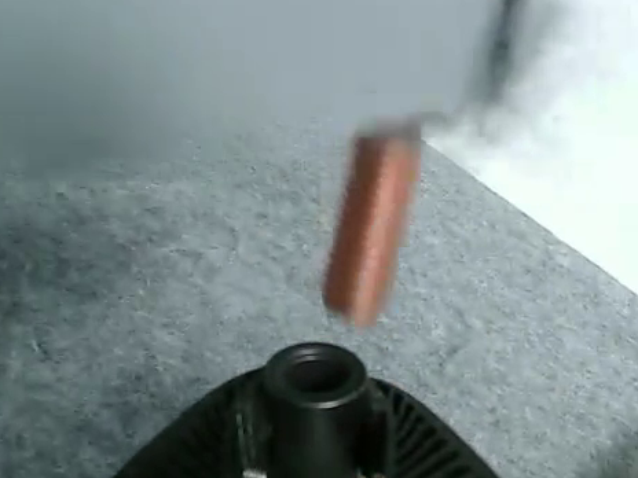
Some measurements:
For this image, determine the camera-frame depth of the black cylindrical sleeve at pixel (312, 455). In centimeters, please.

I'd estimate 10.3 cm.

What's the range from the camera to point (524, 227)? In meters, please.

I'd say 0.446 m.

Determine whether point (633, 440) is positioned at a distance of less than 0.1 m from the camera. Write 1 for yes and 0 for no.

0

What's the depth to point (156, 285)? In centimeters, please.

27.6 cm, roughly.

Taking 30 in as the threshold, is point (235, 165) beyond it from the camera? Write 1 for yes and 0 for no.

0

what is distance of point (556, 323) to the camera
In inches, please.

That's 14.4 in.

